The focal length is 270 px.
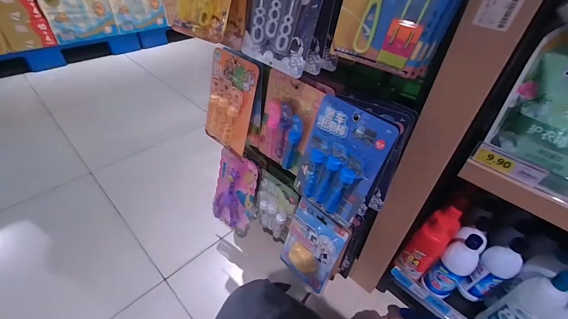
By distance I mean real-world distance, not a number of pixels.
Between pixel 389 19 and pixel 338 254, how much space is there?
1.500 feet

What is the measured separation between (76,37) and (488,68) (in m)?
2.221

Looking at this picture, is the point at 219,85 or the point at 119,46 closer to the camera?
the point at 219,85

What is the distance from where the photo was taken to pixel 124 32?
1.932m

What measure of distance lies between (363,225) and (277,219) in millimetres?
220

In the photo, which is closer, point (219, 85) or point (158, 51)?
point (219, 85)

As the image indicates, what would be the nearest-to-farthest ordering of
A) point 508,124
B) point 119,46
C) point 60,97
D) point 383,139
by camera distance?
point 383,139
point 508,124
point 60,97
point 119,46

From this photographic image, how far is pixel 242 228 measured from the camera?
80.7 cm

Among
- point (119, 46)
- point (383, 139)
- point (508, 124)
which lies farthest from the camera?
point (119, 46)

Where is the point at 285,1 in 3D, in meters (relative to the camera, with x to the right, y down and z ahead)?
(0.002, -0.219, 0.375)

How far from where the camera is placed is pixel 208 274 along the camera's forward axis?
79.1 centimetres

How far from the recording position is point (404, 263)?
687 mm

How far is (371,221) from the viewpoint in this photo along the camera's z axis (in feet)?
2.064

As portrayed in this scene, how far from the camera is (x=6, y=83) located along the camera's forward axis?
1541mm

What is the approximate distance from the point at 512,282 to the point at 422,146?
40.3 centimetres

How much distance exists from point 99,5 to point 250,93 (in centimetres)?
184.6

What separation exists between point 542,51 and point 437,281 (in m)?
0.507

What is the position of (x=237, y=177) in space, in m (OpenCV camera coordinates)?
(-0.132, 0.051, 0.764)

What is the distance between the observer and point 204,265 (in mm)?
812

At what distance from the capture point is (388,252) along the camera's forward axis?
69.6cm

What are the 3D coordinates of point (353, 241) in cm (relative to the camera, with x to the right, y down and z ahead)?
(16.8, 19.8, 65.3)

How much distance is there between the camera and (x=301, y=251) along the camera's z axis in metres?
0.643

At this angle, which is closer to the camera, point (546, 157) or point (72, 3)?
point (546, 157)
